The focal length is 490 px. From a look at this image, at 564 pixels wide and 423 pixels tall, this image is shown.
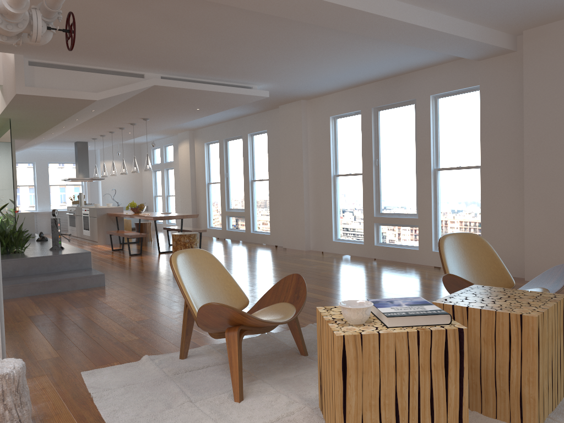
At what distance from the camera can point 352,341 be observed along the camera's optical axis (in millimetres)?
1965

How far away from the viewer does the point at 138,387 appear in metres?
2.78

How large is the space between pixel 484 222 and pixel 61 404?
16.9ft

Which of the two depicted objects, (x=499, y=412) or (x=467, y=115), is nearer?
(x=499, y=412)

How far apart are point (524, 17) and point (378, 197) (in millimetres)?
3277

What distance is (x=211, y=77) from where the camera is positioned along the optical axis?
6841mm

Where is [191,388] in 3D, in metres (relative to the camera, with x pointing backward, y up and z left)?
(-2.75, -0.99, 0.51)

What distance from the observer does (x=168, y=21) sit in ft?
14.9

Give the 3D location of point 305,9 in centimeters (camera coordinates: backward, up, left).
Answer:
(-413, 171, -20)

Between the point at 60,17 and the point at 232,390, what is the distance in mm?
2851

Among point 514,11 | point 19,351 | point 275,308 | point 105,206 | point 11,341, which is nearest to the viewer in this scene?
point 275,308

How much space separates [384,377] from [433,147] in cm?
522

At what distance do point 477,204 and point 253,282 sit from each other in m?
3.00

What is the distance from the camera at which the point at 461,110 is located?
20.9ft

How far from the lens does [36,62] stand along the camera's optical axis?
571 centimetres

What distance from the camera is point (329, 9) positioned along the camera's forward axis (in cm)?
415

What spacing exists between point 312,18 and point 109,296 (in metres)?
3.56

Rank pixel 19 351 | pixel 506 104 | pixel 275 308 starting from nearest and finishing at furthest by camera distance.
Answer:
pixel 275 308 → pixel 19 351 → pixel 506 104

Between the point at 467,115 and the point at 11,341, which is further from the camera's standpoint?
the point at 467,115

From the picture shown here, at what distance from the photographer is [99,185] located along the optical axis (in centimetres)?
1524

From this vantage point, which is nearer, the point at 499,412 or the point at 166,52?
the point at 499,412

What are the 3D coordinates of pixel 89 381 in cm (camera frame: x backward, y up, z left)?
(-290, -101, 114)

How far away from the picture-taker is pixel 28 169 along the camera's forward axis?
573 inches
